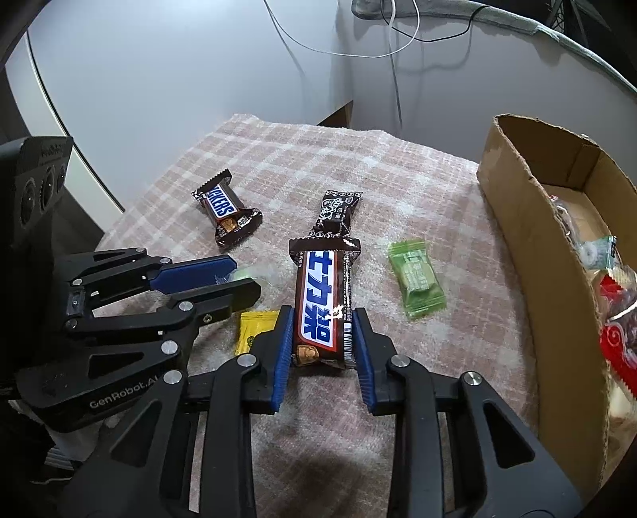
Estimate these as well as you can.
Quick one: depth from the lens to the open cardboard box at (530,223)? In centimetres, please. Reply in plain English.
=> In camera coordinates, the open cardboard box at (530,223) has a depth of 9.5cm.
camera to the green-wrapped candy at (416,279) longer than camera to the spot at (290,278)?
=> no
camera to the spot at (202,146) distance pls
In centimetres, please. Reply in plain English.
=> Seen from the camera, the spot at (202,146) lies at a depth of 28.4cm.
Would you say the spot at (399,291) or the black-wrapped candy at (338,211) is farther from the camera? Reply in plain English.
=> Between the black-wrapped candy at (338,211) and the spot at (399,291), the one that lies farther from the camera is the black-wrapped candy at (338,211).
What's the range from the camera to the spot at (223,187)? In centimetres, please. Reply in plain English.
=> The spot at (223,187) lies at roughly 19.3cm from the camera.
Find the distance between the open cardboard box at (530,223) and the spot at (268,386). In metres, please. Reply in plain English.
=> The distance of the open cardboard box at (530,223) from the spot at (268,386) is about 0.144m.
